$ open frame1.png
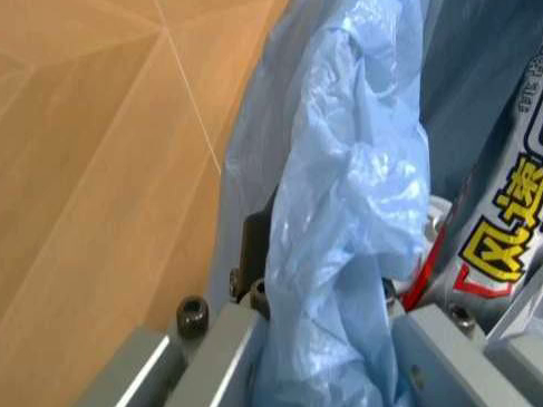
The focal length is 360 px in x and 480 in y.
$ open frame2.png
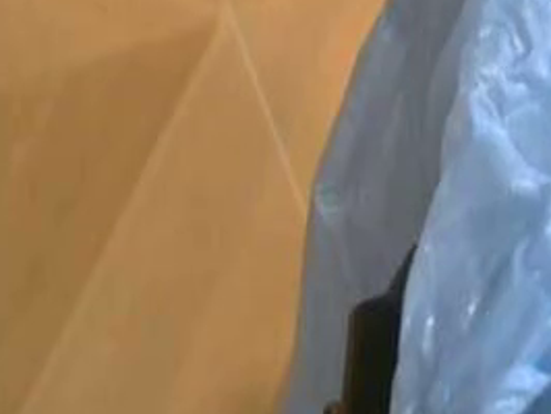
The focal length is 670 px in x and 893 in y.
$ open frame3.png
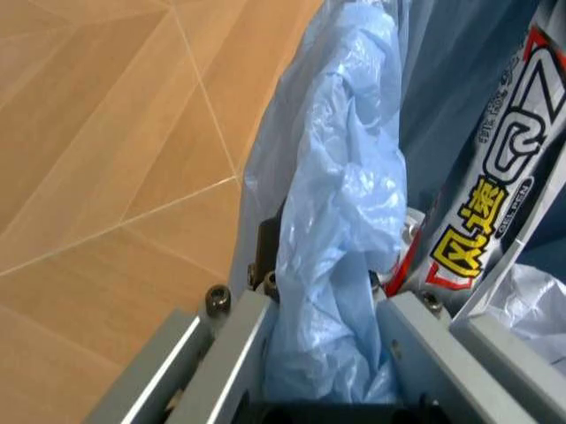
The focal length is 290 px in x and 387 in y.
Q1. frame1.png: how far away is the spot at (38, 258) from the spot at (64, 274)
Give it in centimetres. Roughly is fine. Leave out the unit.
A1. 4

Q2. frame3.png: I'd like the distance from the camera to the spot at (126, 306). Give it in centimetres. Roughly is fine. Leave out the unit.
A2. 44

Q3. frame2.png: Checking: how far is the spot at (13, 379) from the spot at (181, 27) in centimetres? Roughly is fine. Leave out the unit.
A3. 25

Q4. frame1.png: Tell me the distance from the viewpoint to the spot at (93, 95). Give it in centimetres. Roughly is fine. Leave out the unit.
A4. 54

